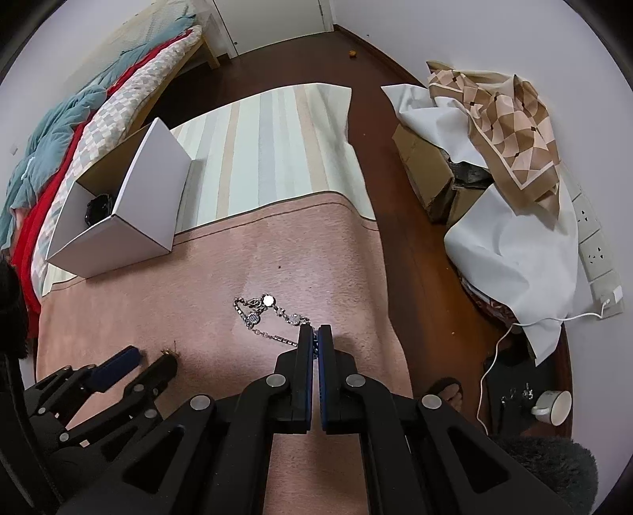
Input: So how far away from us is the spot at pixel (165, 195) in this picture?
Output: About 0.182 m from the camera.
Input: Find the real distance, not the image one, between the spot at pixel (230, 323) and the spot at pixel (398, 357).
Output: Approximately 0.123 m.
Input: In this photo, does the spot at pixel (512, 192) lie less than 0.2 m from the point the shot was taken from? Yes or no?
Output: No.
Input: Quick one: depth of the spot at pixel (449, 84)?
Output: Around 0.444 m.
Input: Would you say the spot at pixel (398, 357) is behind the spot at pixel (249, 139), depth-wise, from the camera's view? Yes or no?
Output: No.
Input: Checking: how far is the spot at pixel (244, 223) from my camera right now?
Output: Roughly 0.181 m from the viewpoint.
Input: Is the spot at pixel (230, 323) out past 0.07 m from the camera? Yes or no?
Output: Yes.
